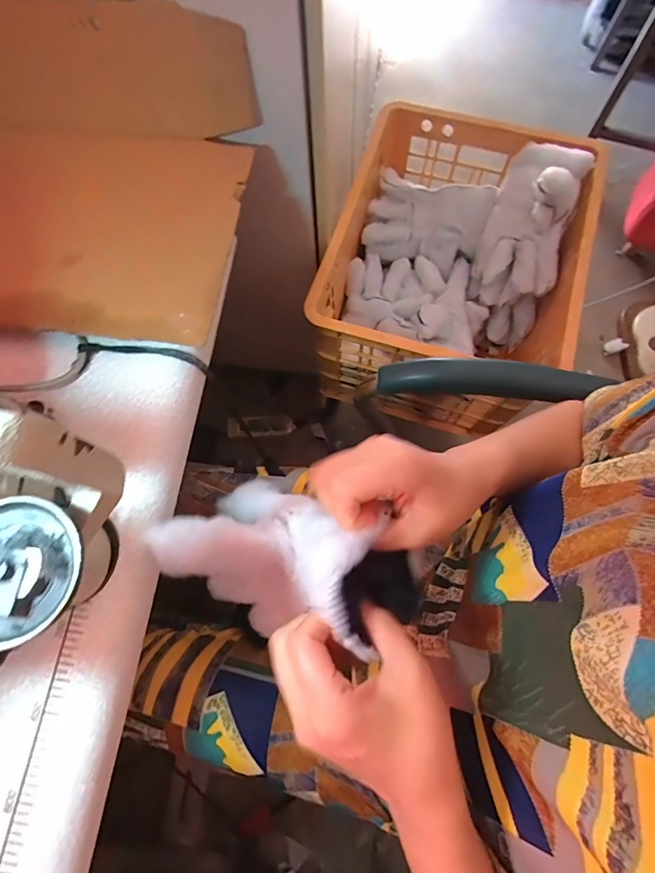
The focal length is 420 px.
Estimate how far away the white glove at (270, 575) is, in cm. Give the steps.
Edge pixels: (177, 516), (406, 623)
Physical size: about 17.7 cm
Size in the image = sqrt((406 - 177)^2 + (623 - 516)^2) = 253 px
Distance from the camera = focal length * physical size / size in the image = 420 * 17.7 / 253 = 29.4 cm
